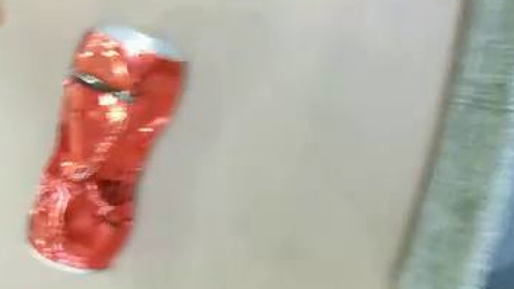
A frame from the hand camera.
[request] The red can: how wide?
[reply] 4.8cm
